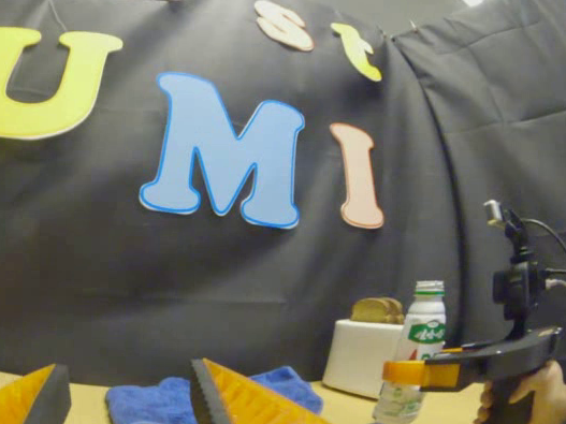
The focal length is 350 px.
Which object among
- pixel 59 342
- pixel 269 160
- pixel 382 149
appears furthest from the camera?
pixel 382 149

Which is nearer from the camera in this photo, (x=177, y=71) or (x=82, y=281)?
(x=82, y=281)

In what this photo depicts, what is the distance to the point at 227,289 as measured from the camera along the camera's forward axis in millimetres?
653

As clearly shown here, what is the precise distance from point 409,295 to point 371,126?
559 millimetres

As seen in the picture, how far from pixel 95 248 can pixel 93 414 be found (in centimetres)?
32.1

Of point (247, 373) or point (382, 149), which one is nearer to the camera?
point (247, 373)

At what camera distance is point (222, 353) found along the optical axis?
2.069 feet

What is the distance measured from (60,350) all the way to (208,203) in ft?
1.365

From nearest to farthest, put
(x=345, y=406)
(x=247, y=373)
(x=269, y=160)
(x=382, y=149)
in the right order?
(x=345, y=406), (x=247, y=373), (x=269, y=160), (x=382, y=149)

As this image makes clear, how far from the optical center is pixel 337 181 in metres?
0.869

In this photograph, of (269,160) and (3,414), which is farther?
(269,160)

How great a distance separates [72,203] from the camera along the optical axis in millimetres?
507

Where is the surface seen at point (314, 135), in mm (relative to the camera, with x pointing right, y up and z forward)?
(89, 210, 856)

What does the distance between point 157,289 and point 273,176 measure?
361mm

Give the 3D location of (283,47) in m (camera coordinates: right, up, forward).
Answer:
(0.045, 0.508, 0.880)

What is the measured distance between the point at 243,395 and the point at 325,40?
3.788 feet

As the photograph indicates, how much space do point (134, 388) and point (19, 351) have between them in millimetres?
218

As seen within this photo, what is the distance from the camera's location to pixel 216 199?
0.666 meters

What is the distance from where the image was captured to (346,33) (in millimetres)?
1104

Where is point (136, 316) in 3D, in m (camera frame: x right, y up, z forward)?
(-0.245, -0.212, 0.547)

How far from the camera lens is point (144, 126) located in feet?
1.983

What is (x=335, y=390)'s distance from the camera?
2.177 feet

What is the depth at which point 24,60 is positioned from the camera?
0.484 m
